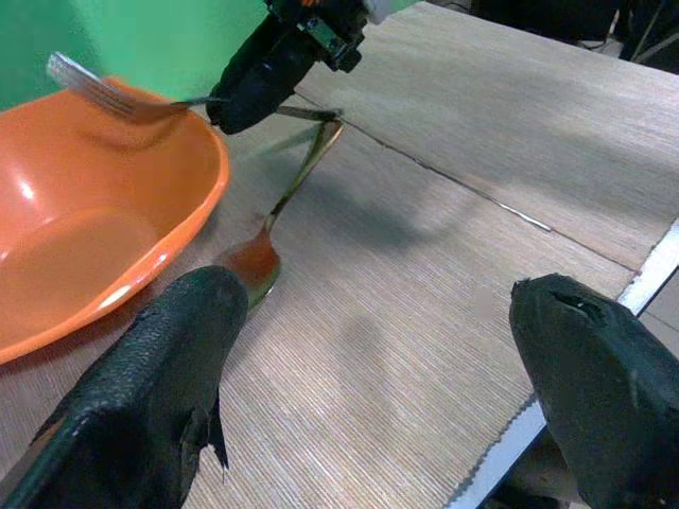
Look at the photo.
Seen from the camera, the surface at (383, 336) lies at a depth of 21.4 centimeters.
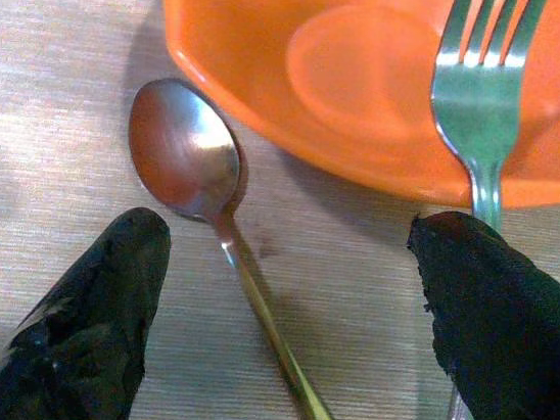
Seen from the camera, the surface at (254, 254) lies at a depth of 14.8 centimeters.
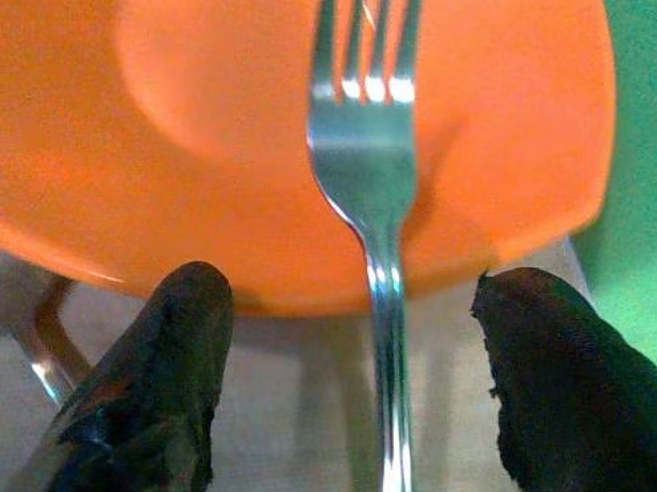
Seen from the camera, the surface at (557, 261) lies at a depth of 19.4 centimeters.
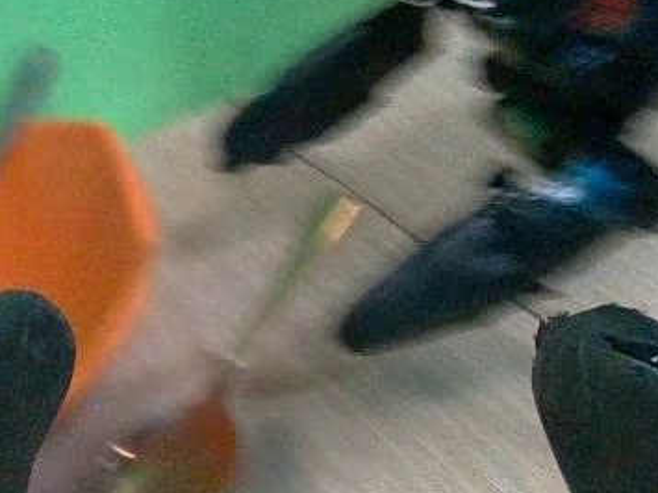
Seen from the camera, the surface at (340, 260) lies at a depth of 33.4 centimeters.
